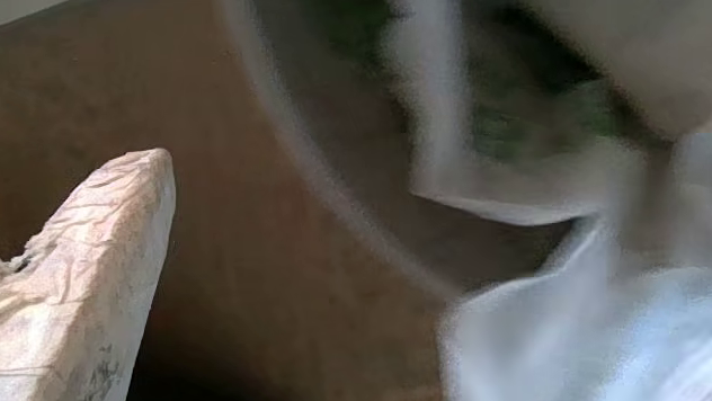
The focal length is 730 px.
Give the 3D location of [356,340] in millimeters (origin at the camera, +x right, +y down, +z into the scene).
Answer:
(0, 117, 602)

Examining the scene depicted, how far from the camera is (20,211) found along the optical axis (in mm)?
679

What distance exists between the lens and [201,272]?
2.072ft

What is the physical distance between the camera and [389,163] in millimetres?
200

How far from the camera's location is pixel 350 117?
0.200 metres

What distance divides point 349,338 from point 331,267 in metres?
0.066

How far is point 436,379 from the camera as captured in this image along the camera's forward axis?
23.21 inches

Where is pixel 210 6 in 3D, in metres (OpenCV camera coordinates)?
(-0.104, -0.138, 0.530)

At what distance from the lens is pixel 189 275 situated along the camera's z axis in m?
0.638

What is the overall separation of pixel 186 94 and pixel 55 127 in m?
0.138

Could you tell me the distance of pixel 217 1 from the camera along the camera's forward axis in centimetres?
52.7

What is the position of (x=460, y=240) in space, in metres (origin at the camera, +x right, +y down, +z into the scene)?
(0.029, 0.011, 0.204)

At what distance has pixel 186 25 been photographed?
542 millimetres

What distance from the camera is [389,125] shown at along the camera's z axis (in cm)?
20.8
